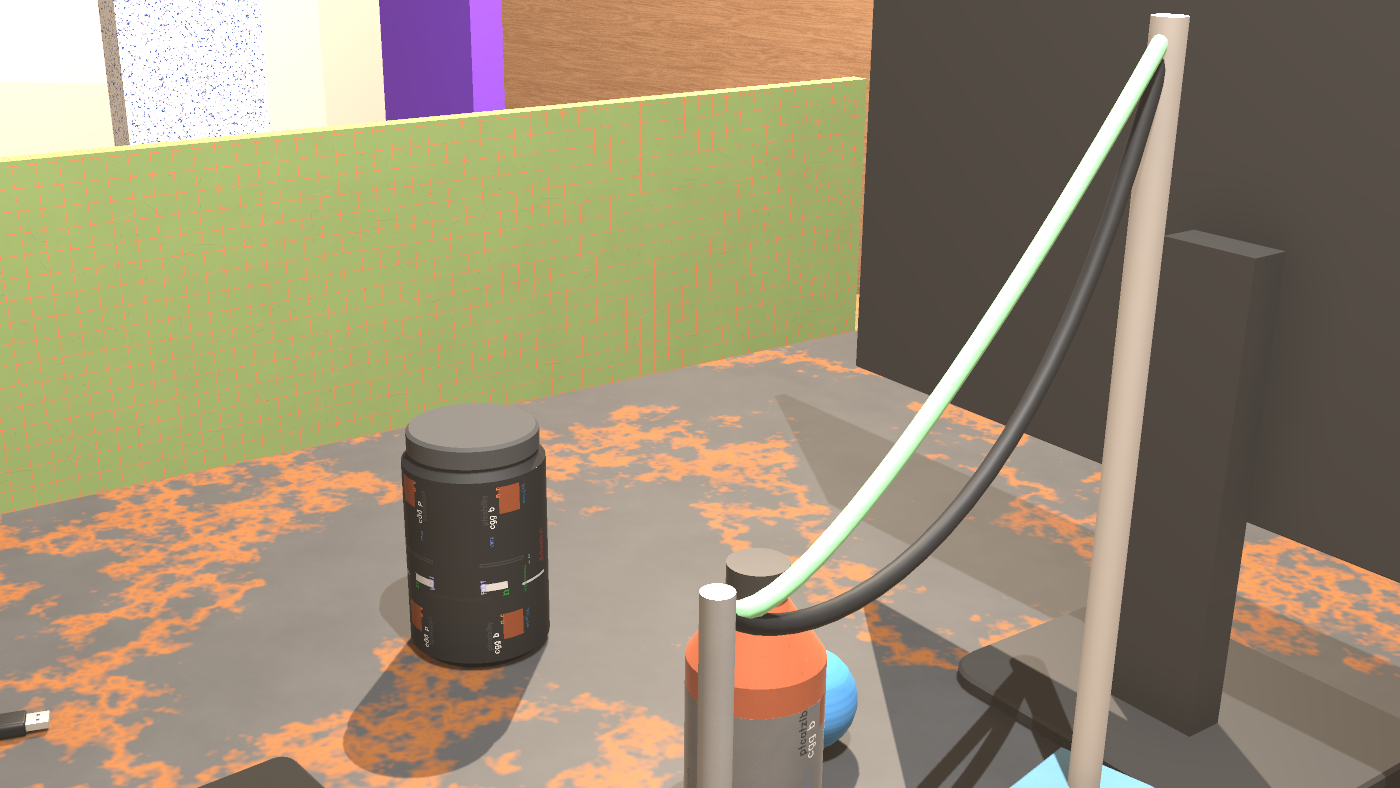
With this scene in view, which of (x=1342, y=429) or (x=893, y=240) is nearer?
(x=1342, y=429)

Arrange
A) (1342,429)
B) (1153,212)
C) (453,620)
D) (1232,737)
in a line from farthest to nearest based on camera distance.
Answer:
1. (453,620)
2. (1232,737)
3. (1342,429)
4. (1153,212)

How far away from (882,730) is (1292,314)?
0.31 meters

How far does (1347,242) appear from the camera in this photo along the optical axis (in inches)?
28.79

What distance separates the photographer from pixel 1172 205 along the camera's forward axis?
2.655 feet

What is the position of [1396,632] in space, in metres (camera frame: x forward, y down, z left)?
(0.971, 0.152, -0.444)

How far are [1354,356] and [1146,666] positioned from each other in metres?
0.21

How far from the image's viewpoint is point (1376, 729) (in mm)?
844

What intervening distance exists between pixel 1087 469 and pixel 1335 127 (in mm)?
531

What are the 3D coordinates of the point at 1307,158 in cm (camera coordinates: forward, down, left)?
(74.0, -11.4, -29.5)

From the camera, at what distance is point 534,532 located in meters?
0.90

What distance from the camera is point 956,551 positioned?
107.6cm

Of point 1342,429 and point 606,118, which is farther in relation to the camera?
point 606,118

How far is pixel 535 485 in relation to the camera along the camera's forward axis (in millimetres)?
896

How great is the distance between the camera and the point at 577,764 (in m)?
0.82

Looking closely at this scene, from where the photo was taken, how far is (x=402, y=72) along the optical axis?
2.58 meters

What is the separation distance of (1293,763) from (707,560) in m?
0.41
